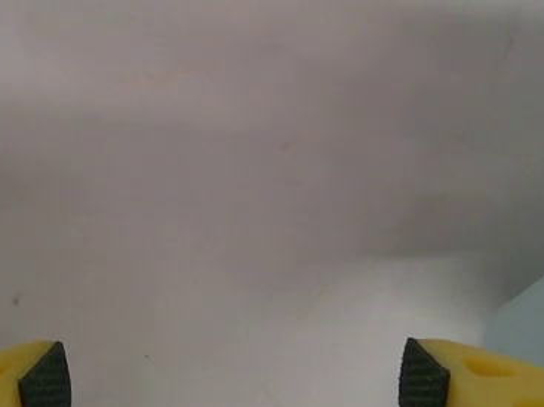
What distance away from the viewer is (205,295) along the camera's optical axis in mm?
175

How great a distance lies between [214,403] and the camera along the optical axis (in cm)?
16.8

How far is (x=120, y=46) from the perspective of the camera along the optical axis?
0.183 metres

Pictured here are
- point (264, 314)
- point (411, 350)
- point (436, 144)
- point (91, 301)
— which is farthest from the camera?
point (436, 144)

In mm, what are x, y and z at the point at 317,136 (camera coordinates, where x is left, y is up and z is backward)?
(-16, 24, -210)

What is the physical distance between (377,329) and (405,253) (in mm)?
30

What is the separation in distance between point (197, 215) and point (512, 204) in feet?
0.451

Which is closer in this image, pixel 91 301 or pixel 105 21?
pixel 91 301

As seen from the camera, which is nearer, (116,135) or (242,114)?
(116,135)

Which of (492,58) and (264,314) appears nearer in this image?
(264,314)

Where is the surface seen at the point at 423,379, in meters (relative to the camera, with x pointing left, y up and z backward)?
(-0.022, -0.025, -0.089)

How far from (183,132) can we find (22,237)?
5.9 centimetres

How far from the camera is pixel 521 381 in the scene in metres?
0.079

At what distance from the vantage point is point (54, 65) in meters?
0.171

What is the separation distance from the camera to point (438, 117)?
24.1 centimetres

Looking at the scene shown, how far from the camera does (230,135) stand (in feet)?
0.635

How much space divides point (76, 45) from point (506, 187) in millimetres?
178

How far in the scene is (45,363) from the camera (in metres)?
0.084

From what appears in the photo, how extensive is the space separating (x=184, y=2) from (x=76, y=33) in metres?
0.042

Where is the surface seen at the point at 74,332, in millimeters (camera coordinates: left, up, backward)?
(53, -34, -156)

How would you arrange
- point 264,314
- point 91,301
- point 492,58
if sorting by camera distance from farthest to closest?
1. point 492,58
2. point 264,314
3. point 91,301

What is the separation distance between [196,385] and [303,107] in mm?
102

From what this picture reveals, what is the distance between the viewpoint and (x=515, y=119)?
0.862 ft
